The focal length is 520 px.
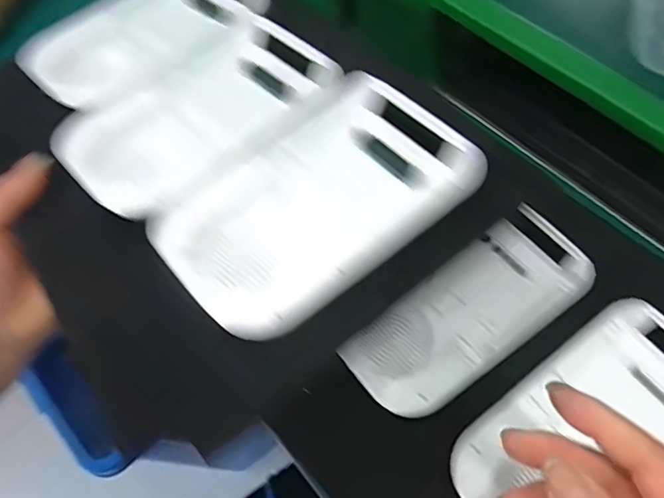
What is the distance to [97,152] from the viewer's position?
0.312 metres

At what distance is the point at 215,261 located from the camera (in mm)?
257

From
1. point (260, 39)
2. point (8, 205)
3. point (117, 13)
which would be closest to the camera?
point (8, 205)

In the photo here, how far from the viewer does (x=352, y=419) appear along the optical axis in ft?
1.340

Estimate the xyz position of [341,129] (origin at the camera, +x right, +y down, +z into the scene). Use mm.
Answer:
(6, -69, 297)

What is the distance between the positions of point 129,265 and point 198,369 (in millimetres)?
121

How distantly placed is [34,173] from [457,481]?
29.6 centimetres

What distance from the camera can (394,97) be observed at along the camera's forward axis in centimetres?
29.8

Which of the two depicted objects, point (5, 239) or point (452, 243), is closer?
point (452, 243)

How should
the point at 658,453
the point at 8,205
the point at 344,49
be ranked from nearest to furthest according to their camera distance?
the point at 658,453, the point at 8,205, the point at 344,49

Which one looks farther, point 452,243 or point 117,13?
point 117,13

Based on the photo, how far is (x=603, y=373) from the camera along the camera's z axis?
30.0 centimetres

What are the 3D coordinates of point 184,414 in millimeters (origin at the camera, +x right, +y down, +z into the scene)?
(-124, 139, 433)

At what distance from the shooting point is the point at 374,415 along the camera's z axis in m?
0.405

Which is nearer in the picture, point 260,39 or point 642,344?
point 642,344

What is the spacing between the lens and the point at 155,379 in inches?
16.35

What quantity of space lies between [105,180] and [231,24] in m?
0.140

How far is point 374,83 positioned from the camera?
0.302 m

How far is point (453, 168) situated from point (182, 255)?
0.478 ft

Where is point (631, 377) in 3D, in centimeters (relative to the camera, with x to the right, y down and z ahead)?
(17.4, 7.5, 30.1)

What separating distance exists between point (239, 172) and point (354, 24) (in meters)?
0.299

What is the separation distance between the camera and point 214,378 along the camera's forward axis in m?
0.436

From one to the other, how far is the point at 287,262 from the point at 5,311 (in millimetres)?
188
